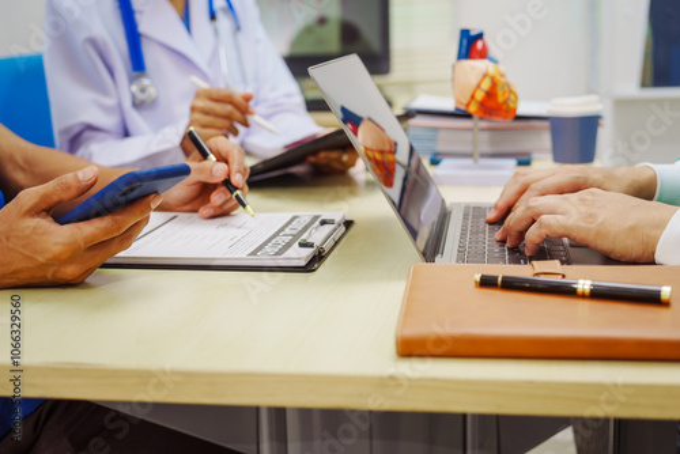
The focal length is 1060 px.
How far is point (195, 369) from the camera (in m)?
0.78
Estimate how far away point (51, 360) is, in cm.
79.7
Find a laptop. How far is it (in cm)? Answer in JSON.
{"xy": [418, 182], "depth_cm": 107.1}
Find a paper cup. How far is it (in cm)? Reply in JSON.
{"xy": [574, 128], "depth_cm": 139.3}
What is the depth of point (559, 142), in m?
1.42
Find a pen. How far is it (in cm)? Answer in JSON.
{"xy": [580, 288], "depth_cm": 80.5}
